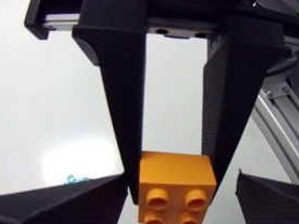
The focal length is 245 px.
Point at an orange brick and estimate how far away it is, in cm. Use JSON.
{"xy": [174, 190], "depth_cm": 9.4}
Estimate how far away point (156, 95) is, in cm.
37.0
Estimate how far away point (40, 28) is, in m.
0.105
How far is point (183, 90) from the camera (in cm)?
38.6
